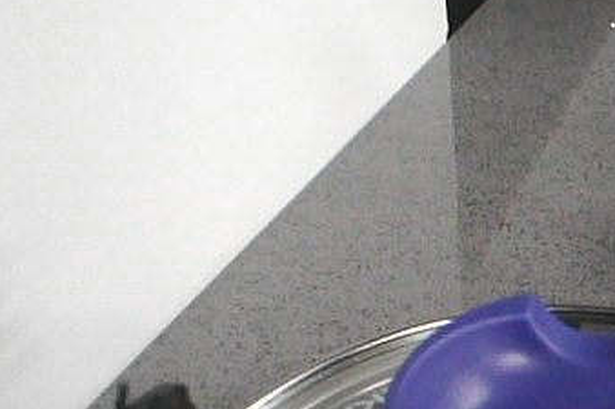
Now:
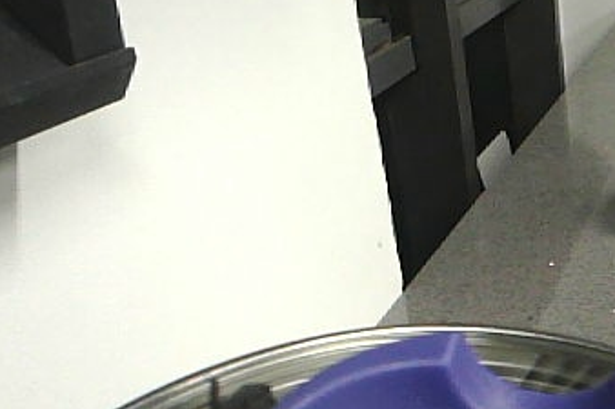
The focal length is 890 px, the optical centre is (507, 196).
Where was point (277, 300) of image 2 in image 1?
[325, 8]
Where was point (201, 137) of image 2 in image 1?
out of view
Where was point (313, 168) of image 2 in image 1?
out of view
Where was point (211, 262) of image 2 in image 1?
out of view
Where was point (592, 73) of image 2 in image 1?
out of view
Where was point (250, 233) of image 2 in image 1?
out of view
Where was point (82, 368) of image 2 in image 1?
[117, 18]
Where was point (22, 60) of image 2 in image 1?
out of view
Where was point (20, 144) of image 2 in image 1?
out of view
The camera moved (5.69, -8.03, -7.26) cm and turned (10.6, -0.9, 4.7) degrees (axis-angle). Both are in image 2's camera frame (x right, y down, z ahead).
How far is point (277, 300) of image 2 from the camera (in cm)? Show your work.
Match in image 1: (325, 8)
Lens distortion: small
Corrected for the turn = (325, 8) rotated by (-10.6, 0.9, -4.7) degrees = (335, 190)
Parallax in y = 190 − 300 = -110 px
Pixels from centre = 190 − 196 = -6 px
Depth = (focal length × move down − pixels from centre × move ahead) / parallax = (890 × (-8.03) − (-6) × (-7.26)) / (-110) = (-7146.7 − 43.56) / (-110) = -7190.26 / (-110) = 65.4 cm
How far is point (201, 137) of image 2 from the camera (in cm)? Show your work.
Match in image 1: out of view, so can't triangulate
Depth ≈ 56.7 cm
